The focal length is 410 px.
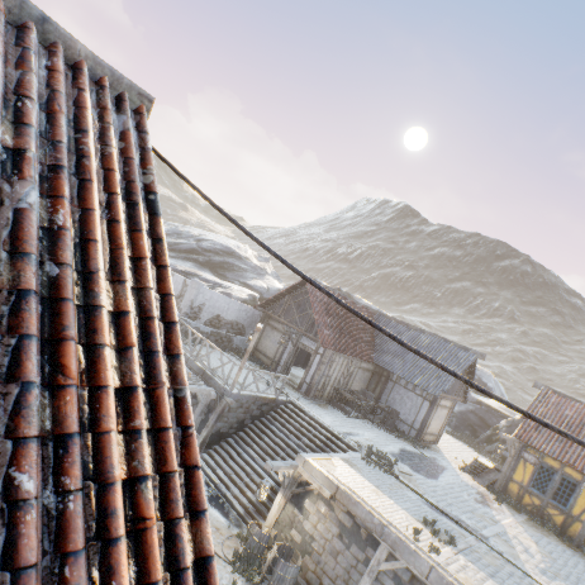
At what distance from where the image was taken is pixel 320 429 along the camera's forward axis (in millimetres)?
18155

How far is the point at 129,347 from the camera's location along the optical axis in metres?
2.21

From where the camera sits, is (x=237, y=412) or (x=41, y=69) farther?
(x=237, y=412)

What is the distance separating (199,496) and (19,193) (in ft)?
6.13

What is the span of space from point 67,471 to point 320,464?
13480 mm

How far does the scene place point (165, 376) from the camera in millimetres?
2351

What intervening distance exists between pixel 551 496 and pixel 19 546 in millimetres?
23179

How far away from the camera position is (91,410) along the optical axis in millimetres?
1903

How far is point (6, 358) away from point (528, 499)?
23.5 m

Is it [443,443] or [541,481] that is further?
[443,443]

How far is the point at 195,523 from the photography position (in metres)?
2.14

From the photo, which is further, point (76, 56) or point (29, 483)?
point (76, 56)

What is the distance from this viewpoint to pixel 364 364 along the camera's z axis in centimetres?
2461

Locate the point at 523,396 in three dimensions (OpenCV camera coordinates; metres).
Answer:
(33.95, 15.47, 61.60)

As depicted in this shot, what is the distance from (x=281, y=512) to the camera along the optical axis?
1370 centimetres

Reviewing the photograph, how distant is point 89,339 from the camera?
6.70 ft

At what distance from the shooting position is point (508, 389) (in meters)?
62.2

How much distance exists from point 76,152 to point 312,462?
1310cm

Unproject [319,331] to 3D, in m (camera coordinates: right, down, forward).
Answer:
(1.37, 2.05, 21.48)

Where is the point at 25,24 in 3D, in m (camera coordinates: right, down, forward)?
(-1.75, -1.75, 2.56)

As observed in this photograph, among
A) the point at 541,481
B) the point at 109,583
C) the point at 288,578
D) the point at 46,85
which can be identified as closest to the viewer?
the point at 109,583

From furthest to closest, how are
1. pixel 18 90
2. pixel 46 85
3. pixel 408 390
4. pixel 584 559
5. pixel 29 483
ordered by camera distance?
pixel 408 390
pixel 584 559
pixel 46 85
pixel 18 90
pixel 29 483

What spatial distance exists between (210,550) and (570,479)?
2209 centimetres
